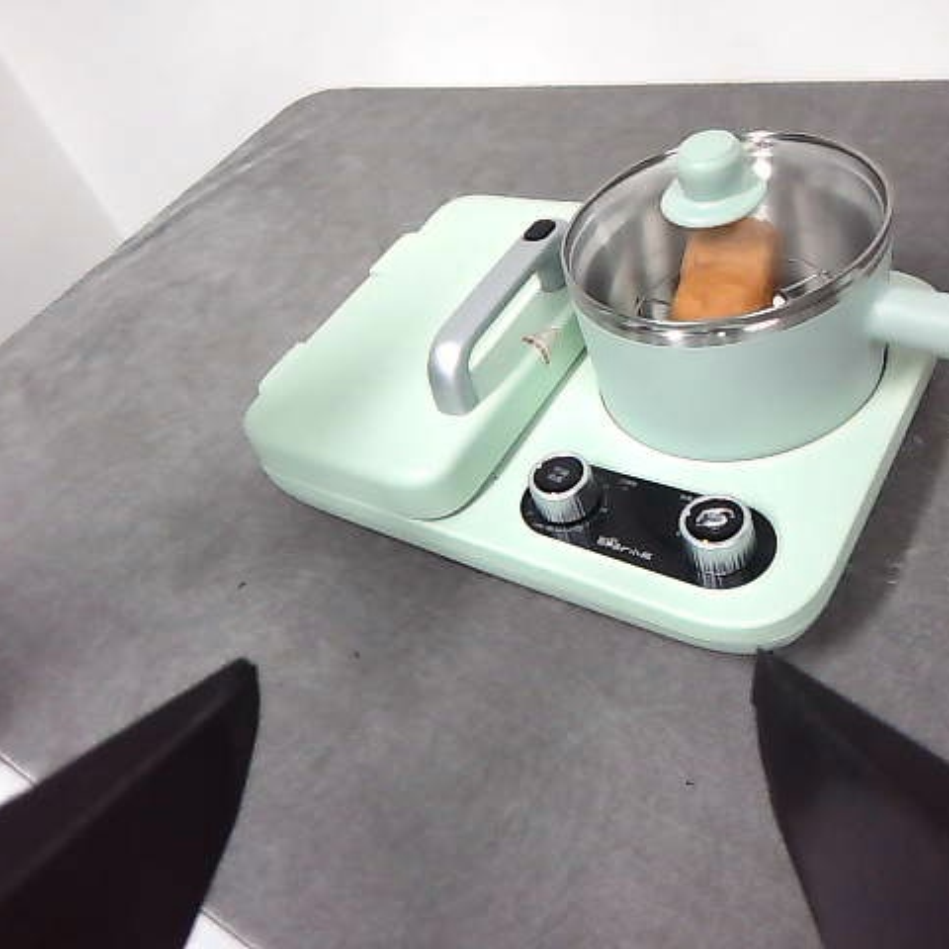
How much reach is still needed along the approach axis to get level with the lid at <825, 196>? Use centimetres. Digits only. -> 35.5
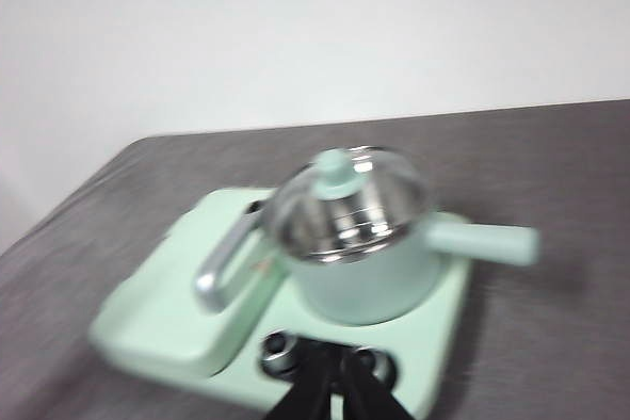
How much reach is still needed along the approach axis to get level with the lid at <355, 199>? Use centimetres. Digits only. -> 31.8
